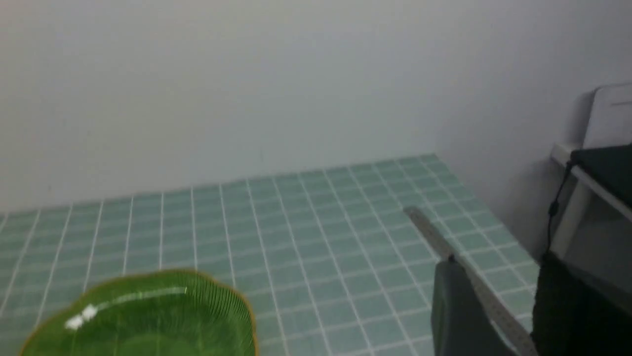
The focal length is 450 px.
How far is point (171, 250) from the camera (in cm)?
62.2
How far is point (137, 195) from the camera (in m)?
0.723
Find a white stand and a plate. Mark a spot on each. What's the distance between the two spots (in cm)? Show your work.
White stand: at (582, 198), depth ≈ 94.2 cm
Plate: at (148, 317), depth ≈ 52.9 cm
Gap in the image plane ≈ 75.7 cm
Depth gap = 94.2 - 52.9 = 41.3 cm
Distance = √(gap in the image plane² + depth gap²) = √(75.7² + 41.3²) = 86.2 cm
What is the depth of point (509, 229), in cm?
104.5
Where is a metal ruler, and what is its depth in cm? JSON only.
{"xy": [429, 229], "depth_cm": 65.7}
